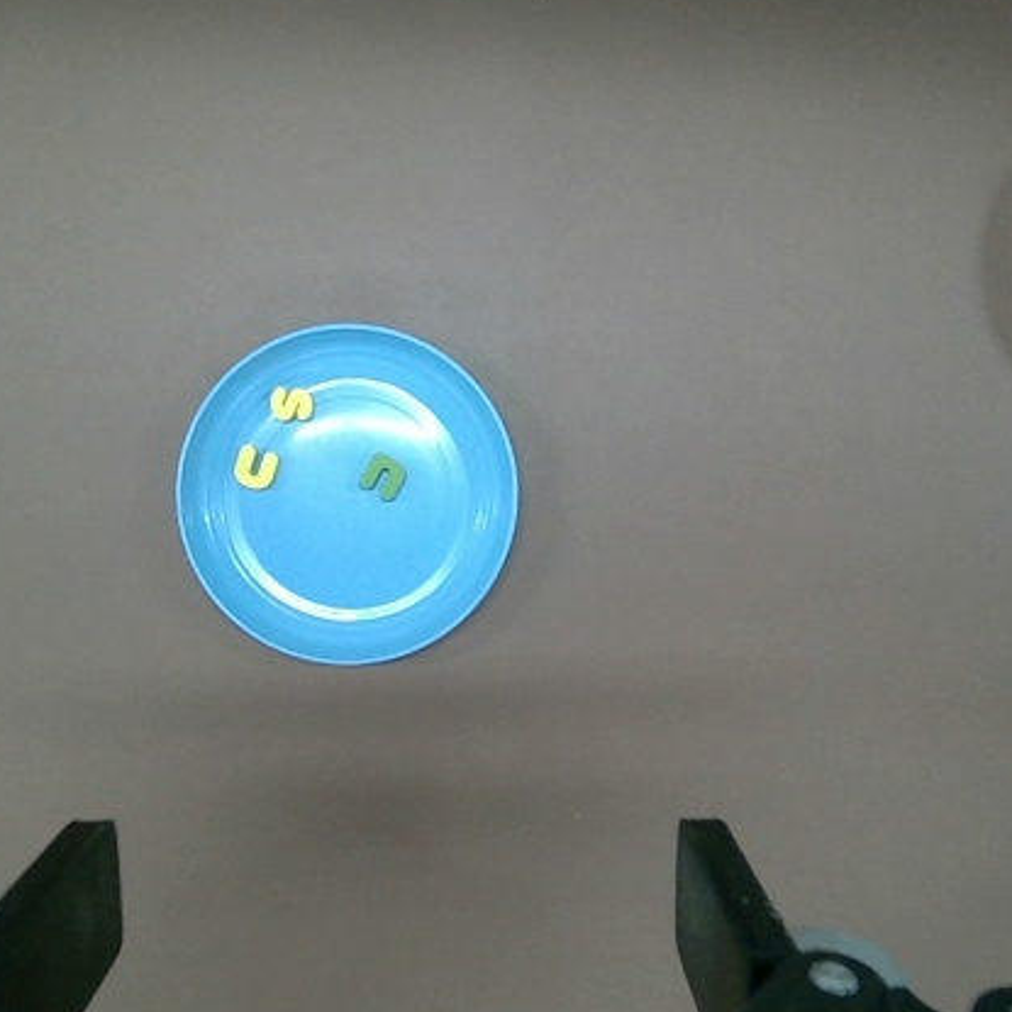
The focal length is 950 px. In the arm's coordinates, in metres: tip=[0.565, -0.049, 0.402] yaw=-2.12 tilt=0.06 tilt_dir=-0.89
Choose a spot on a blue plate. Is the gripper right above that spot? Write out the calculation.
Blue plate: at (347, 471)
Where the gripper would land: (433, 562)
Gap right in the picture ≈ -0.050 m
Gap up in the picture ≈ 0.055 m
Picture right, in the arm's axes = (cos(yaw), sin(yaw)) = (cos(-2.12), sin(-2.12)) = (-0.522, -0.853)
Picture up, in the arm's axes = (-sin(yaw), cos(yaw)) = (0.853, -0.522)
Move = gap right * picture right + gap up * picture up = -0.050 * (-0.522, -0.853) + 0.055 * (0.853, -0.522) = (0.073, 0.014) m
New position = tip + move = (0.565, -0.049) + (0.073, 0.014) = (0.638, -0.035) m
Distance to move = sqrt(0.073^2 + 0.014^2) = 0.074 m
Lined up (within 0.02 m)? 0.074 >= 0.02, so no
